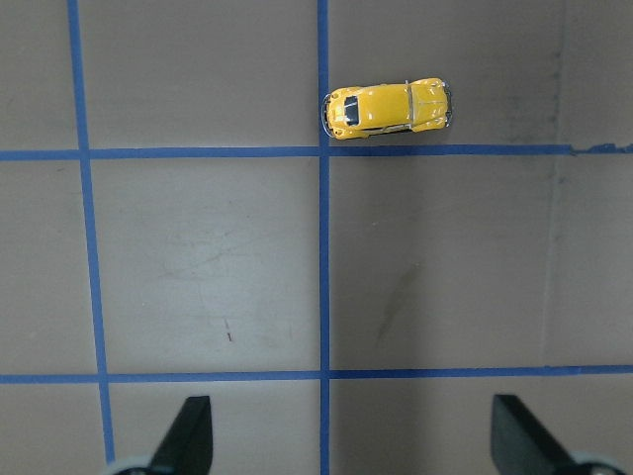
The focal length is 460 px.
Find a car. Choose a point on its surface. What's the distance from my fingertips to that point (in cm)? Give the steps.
Where the fingertips would meet: at (354, 403), depth ~ 16.0 cm
Car: at (354, 113), depth ~ 42.3 cm
Forward = object depth - fingertip depth = 42.3 - 16.0 = 26.3 cm
Right of the fingertips ~ 1.9 cm
Down from the fingertips ~ -17.3 cm
Straight-line distance = sqrt(forward**2 + right**2 + down**2) = sqrt(26.3**2 + 1.9**2 + (-17.3)**2) = 31.5 cm
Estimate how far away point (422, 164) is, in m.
0.47
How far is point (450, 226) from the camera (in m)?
0.48
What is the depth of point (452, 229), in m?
0.48
